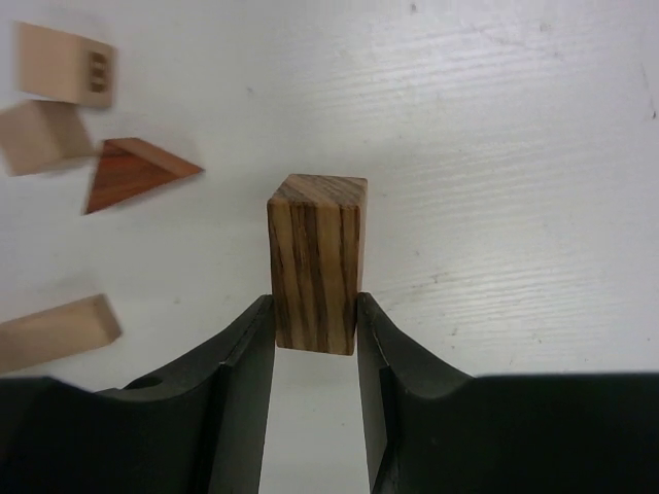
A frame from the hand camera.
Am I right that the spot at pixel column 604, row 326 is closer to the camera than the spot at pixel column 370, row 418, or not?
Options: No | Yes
No

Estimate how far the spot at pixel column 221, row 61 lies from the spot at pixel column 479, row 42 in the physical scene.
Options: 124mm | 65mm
124mm

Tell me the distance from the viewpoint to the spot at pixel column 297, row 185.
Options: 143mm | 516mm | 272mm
143mm

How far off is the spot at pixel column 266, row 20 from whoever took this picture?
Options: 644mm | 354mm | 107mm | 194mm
194mm

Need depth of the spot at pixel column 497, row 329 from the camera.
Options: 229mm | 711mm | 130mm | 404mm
229mm

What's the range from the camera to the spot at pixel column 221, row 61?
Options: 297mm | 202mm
202mm

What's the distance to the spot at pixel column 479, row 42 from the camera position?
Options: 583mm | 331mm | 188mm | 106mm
188mm

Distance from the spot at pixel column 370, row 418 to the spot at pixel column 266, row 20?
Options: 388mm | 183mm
183mm

